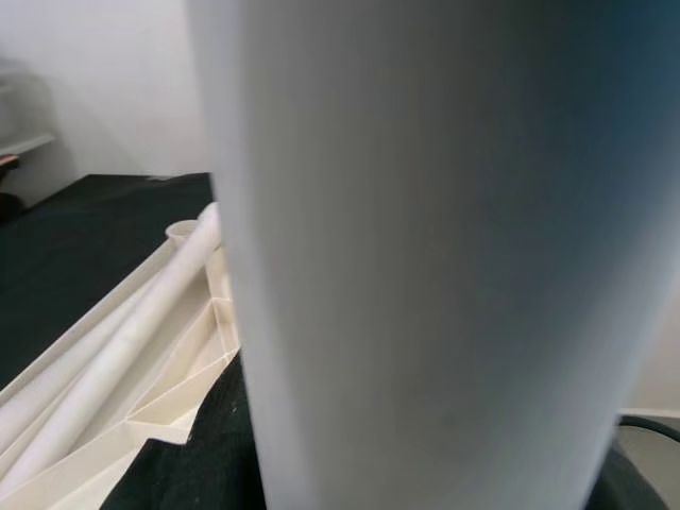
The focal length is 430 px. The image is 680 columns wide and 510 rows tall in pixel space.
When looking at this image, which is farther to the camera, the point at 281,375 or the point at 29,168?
the point at 29,168

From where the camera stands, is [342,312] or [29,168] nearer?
[342,312]

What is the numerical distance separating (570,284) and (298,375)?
3.8cm

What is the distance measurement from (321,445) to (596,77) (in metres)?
0.058

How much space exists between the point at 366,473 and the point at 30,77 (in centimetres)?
95.9

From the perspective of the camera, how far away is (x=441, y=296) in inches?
2.08

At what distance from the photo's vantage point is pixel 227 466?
6.2cm

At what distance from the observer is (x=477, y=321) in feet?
0.176

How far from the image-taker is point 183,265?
1.601ft

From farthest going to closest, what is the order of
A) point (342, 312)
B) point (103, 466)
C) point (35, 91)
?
point (35, 91), point (103, 466), point (342, 312)

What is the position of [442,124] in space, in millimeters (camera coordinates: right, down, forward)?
(11, -14, 45)

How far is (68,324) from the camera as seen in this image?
1.574 feet

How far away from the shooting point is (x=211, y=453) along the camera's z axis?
0.211 feet

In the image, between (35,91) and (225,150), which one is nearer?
(225,150)

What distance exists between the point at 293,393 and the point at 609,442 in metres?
0.050

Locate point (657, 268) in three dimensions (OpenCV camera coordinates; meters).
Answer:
(0.042, 0.001, 0.058)

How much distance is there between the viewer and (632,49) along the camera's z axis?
1.66 inches

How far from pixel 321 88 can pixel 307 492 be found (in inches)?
2.32

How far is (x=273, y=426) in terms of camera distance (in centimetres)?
6.7

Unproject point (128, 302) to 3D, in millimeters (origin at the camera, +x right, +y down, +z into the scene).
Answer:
(-231, 49, 467)

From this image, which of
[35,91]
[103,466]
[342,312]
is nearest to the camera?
[342,312]

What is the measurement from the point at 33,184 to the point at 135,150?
0.230 m

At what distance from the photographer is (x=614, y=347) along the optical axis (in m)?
0.060
